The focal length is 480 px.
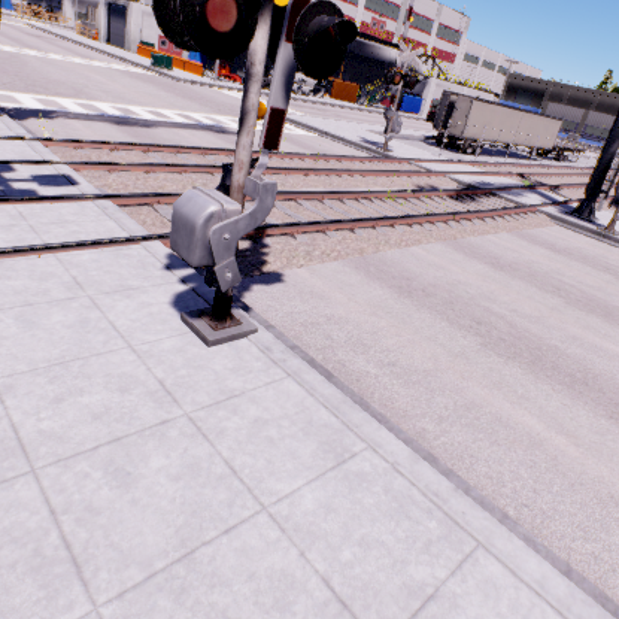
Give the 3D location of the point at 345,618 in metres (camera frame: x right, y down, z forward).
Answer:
(0.25, 2.01, 3.31)

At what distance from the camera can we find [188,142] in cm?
1687

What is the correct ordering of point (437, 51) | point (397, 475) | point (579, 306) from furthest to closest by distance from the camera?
point (437, 51), point (579, 306), point (397, 475)

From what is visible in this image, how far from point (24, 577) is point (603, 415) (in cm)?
664

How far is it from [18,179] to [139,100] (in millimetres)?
16092

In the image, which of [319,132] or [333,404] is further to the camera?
[319,132]

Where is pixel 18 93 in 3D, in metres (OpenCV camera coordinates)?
(-11.14, -8.40, 18.58)

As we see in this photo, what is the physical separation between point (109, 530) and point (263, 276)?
5198 mm

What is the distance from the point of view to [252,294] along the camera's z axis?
7640mm

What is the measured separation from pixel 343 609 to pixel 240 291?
5.04 metres

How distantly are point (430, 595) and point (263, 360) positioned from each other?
294cm

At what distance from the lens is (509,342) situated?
7.86 m

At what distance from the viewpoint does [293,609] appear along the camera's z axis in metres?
3.31

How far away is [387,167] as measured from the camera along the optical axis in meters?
19.9

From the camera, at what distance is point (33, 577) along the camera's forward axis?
3234mm

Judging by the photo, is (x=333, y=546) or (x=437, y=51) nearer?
(x=333, y=546)

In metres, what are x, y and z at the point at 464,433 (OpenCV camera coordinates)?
(1.83, 1.42, 5.59)

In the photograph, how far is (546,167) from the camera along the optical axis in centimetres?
3269

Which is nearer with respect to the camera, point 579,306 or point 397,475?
point 397,475

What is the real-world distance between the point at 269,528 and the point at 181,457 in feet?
3.24

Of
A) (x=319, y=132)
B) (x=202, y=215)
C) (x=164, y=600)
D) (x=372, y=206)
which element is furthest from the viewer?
(x=319, y=132)

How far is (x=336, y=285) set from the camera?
8541 millimetres

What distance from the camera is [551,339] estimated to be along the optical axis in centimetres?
827
